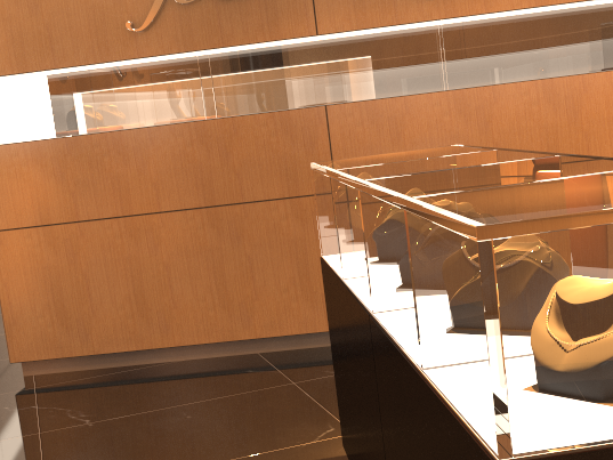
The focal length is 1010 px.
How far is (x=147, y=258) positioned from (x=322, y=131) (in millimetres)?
1308

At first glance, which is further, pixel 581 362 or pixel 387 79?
pixel 387 79

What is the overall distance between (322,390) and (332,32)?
6.83 ft

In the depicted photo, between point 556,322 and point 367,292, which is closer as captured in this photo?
point 556,322

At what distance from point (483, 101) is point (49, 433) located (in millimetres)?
3007

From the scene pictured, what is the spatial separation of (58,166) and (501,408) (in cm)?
493

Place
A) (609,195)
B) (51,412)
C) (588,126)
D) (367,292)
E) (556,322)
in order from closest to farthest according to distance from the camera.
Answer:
1. (556,322)
2. (609,195)
3. (367,292)
4. (51,412)
5. (588,126)

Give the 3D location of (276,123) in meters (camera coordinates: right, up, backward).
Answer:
(-0.17, 0.62, -5.97)

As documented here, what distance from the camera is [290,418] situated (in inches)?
189

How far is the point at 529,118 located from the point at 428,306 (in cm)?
407

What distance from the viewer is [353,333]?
3254 millimetres

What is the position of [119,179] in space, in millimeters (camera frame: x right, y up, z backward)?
(-1124, 301, -6093)

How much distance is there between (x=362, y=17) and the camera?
5849mm

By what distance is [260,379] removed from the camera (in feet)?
18.3

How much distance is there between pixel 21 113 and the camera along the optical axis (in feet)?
20.0

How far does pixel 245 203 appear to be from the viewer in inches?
238

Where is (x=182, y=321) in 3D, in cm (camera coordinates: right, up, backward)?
(-76, -56, -617)

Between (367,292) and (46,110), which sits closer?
(367,292)

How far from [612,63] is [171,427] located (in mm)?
3179

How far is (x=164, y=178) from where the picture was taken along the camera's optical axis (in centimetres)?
607

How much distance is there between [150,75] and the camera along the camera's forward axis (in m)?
6.00

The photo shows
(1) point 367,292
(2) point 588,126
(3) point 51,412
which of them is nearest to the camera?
(1) point 367,292

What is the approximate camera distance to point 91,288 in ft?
20.3
